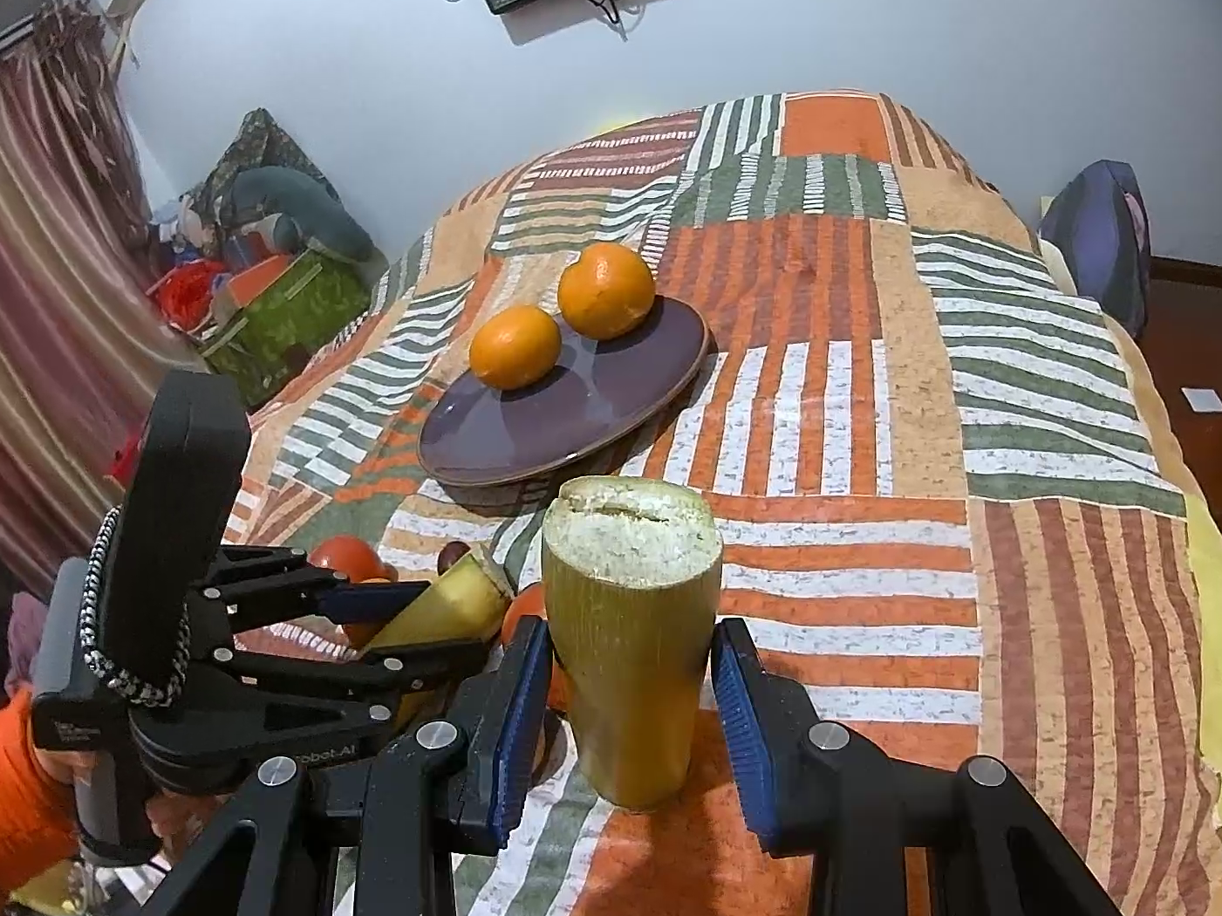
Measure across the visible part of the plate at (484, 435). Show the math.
Physical span: about 19.0 cm
Edge pixels: (424, 467), (703, 320)
Apparent span = sqrt((703 - 424)^2 + (467 - 320)^2) = 315 px
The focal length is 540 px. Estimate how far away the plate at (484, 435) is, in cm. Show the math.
Distance = focal length * physical span / apparent span = 540 * 19.0 / 315 = 32.6 cm
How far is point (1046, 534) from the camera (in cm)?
16.5
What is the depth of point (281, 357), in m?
1.298
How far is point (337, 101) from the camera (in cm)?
106.3
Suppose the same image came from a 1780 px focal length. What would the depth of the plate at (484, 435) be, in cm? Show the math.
Distance = focal length * physical span / apparent span = 1780 * 19.0 / 315 = 107.4 cm
